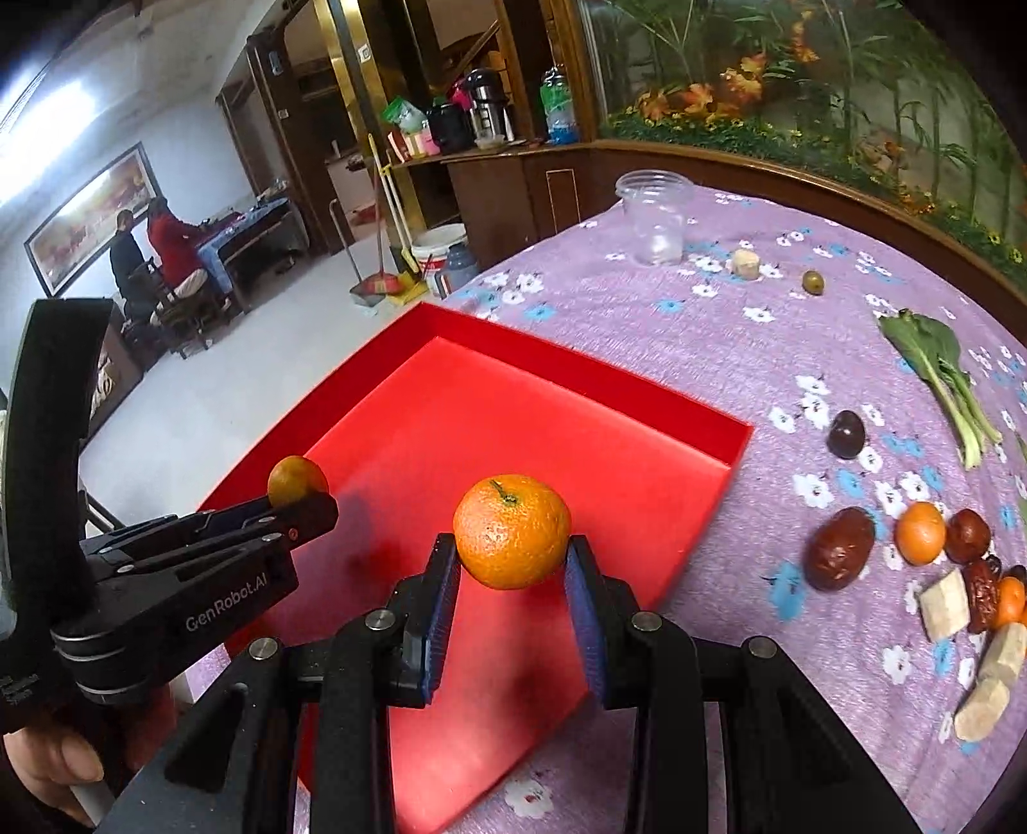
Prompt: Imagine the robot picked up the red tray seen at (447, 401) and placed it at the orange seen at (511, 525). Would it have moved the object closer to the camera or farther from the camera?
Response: Closer

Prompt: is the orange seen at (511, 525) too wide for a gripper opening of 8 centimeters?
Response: No

